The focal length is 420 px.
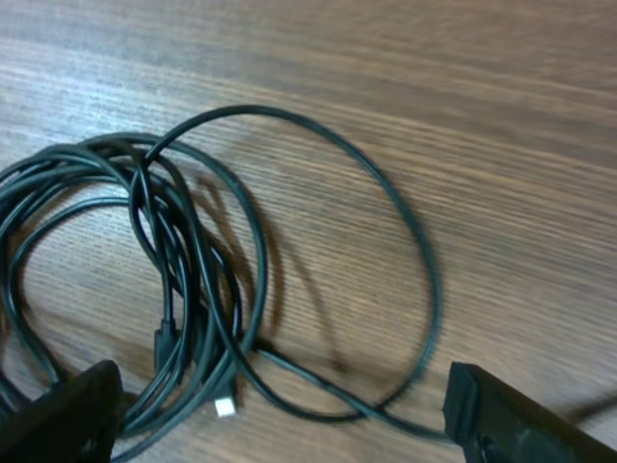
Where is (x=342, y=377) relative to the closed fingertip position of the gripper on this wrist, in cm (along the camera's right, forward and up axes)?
(1.7, 6.1, -2.0)

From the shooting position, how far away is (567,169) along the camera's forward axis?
152mm

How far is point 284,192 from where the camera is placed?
16.5 centimetres

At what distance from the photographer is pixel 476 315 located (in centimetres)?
15.1

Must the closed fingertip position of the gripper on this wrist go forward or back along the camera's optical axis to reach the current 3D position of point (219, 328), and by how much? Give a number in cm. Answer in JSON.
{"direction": "forward", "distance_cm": 5.6}

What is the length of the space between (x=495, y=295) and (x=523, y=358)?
0.023 m

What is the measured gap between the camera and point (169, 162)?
16.7 cm

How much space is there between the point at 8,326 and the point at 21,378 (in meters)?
0.024

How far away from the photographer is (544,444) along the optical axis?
0.212 feet

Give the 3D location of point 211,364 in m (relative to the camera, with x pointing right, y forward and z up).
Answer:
(-0.037, 0.156, -0.050)

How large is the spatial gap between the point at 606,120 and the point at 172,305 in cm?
17.2

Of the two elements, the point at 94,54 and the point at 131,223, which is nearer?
the point at 131,223

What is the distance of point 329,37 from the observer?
6.65 inches

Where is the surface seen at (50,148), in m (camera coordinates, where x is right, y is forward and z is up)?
(-0.110, 0.171, 0.035)

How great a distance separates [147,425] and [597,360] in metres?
0.163

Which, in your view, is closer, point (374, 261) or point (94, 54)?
point (374, 261)

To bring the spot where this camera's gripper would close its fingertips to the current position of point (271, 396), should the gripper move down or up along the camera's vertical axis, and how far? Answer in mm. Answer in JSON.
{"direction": "down", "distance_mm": 27}

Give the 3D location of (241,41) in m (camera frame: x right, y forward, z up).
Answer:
(-0.029, 0.174, 0.080)

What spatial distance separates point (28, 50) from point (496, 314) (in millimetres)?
233

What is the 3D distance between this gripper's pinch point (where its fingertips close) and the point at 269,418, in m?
0.074

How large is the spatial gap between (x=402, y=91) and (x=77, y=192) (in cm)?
14.4

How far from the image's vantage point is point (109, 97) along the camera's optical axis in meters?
0.181

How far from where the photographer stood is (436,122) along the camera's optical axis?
0.524 feet

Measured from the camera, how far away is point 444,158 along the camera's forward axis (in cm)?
15.8
